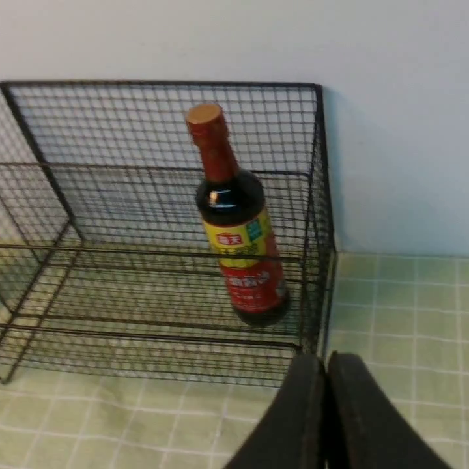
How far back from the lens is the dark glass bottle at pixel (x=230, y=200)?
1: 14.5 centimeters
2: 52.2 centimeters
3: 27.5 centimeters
2

